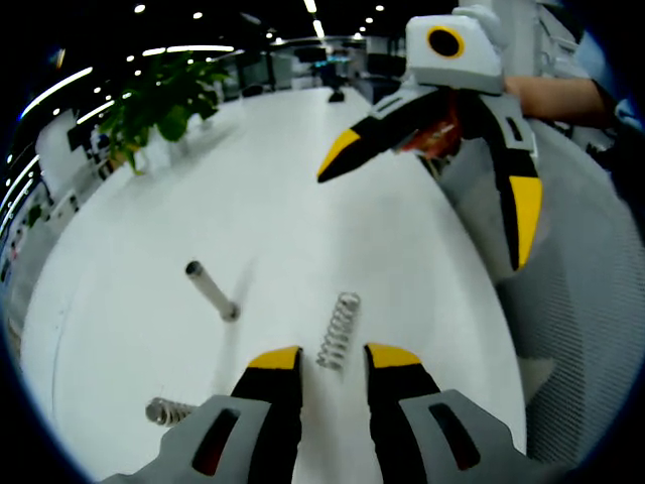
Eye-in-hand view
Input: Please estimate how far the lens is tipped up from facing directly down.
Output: 44°
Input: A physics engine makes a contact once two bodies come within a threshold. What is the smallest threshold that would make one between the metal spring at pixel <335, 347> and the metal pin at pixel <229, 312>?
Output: 3 in
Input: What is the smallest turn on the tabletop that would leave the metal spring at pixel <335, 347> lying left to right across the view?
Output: 71°
